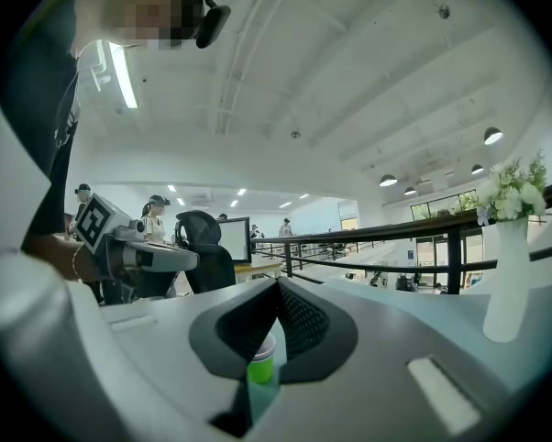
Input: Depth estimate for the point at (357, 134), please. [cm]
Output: Around 323.7 cm.
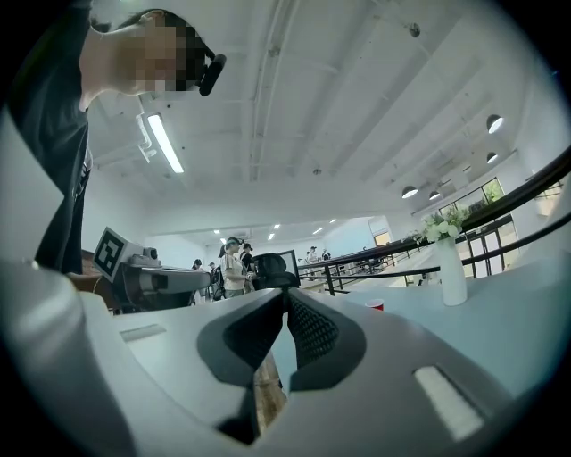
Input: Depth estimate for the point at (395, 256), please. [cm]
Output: Around 432.1 cm.
